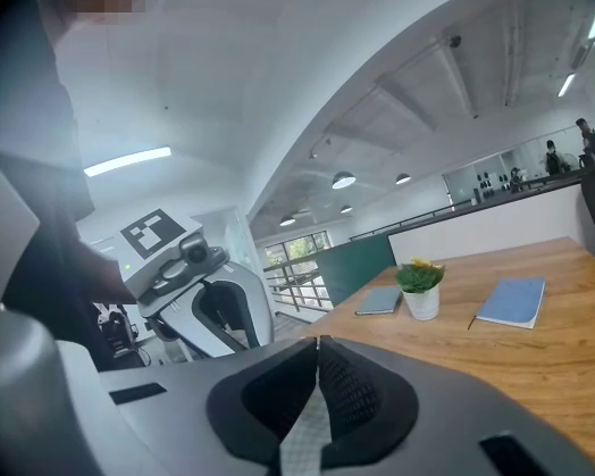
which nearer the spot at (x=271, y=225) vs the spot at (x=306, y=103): the spot at (x=306, y=103)
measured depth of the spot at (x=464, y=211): 2.0 ft
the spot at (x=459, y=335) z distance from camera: 0.8 ft
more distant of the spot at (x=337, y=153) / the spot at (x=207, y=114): the spot at (x=337, y=153)
